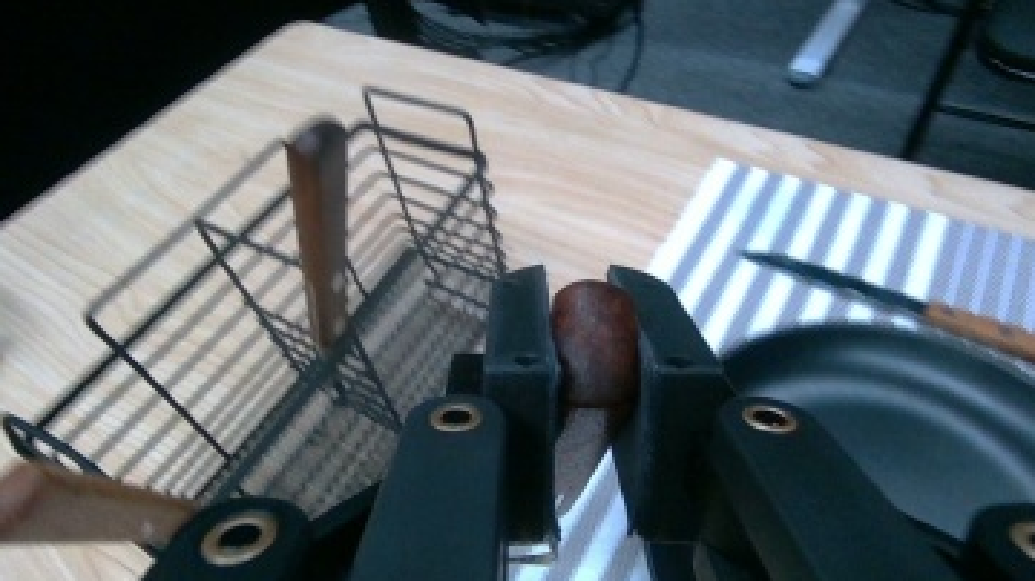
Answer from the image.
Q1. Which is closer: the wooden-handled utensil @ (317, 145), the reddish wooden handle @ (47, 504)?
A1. The reddish wooden handle

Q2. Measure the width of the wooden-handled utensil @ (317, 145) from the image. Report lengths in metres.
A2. 0.015 metres

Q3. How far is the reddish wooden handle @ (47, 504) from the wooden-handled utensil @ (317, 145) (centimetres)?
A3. 10.0 centimetres

